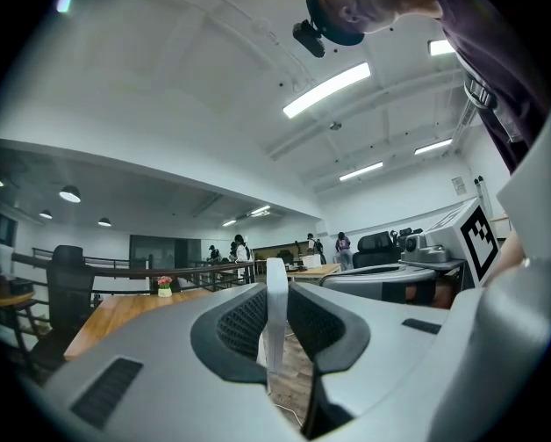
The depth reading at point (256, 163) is 9.3 feet.
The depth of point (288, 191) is 11.9 feet.
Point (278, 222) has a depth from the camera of 21.4 feet.
